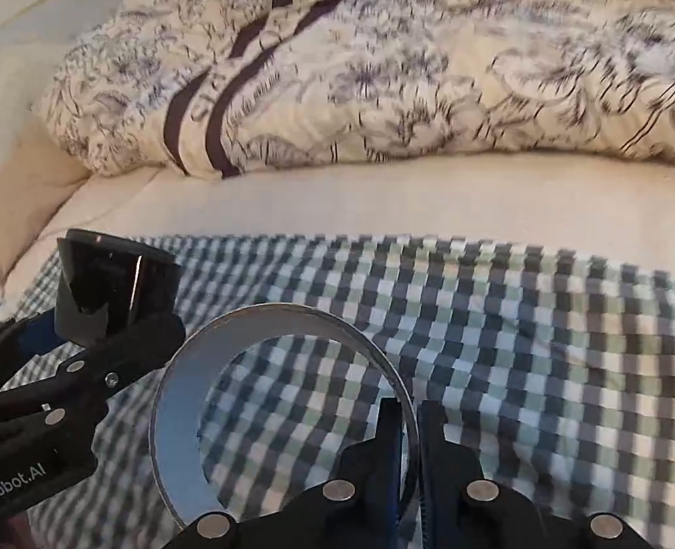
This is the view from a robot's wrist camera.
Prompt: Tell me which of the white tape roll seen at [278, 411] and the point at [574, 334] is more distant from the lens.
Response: the white tape roll seen at [278, 411]

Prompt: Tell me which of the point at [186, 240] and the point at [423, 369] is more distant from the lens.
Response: the point at [186, 240]

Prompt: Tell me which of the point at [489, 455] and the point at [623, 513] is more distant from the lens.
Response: the point at [489, 455]

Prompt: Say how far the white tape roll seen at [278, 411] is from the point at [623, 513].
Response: 179 millimeters

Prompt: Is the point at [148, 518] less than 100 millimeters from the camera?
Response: no

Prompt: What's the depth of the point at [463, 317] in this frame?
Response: 208 millimeters

